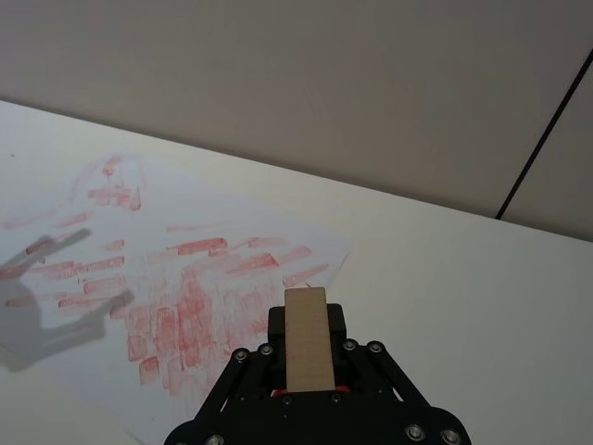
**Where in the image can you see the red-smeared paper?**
column 186, row 269

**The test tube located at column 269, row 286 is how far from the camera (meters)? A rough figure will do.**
I'd need a view that shows the test tube, and this one doesn't.

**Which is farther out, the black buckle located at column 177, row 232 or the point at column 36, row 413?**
There isn't a black buckle in this view.

